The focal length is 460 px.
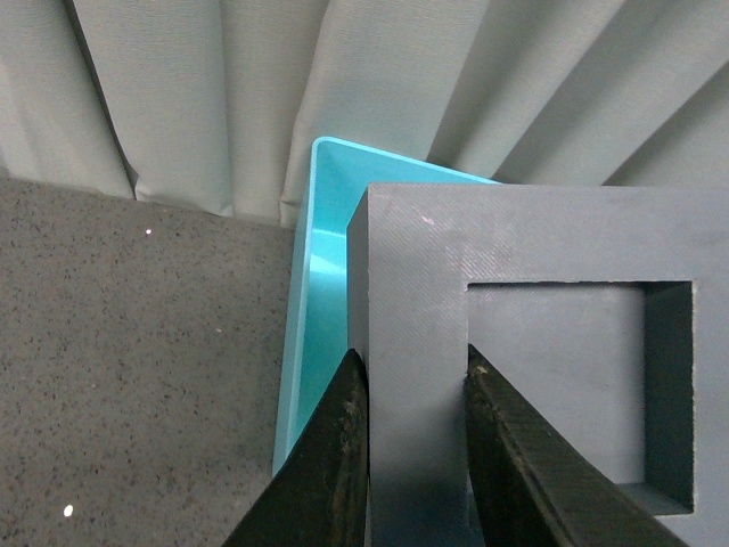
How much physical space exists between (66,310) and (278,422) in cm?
16.6

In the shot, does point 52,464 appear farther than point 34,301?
No

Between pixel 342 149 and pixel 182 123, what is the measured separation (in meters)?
0.110

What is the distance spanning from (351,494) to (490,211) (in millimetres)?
60

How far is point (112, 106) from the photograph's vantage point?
0.277 meters

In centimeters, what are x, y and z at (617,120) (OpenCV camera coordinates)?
(19.2, -12.1, 34.1)

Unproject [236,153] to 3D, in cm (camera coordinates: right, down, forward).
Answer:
(-9.9, -9.9, 35.3)

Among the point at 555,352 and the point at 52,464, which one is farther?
the point at 52,464

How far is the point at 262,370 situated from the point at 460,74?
0.251 meters

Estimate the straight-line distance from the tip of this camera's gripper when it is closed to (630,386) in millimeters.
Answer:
54

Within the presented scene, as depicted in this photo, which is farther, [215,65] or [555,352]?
[215,65]

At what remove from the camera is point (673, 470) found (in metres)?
0.101

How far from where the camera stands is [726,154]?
376 mm

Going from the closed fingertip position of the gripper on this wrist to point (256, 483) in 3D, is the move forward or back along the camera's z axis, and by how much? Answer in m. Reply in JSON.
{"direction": "forward", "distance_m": 0.192}

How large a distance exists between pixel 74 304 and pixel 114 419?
0.089 m

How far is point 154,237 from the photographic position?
36.4 centimetres

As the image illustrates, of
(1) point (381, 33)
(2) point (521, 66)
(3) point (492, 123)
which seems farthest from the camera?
(3) point (492, 123)

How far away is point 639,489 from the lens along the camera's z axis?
0.105 meters

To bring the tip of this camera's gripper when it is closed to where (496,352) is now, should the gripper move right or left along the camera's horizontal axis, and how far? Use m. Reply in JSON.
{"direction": "right", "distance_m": 0.020}

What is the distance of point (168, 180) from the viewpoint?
0.341 metres

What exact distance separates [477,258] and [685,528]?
7.3 centimetres

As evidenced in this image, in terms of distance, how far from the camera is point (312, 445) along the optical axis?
70mm

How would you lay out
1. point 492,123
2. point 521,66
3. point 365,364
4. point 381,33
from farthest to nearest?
point 492,123 > point 521,66 > point 381,33 > point 365,364

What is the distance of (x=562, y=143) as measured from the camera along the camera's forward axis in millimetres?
372

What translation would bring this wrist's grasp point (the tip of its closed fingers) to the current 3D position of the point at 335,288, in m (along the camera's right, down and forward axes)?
(-0.035, -0.011, 0.291)

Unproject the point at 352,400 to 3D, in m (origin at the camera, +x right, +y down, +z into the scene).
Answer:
(-0.002, 0.021, 0.081)

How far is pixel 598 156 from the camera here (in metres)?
0.375
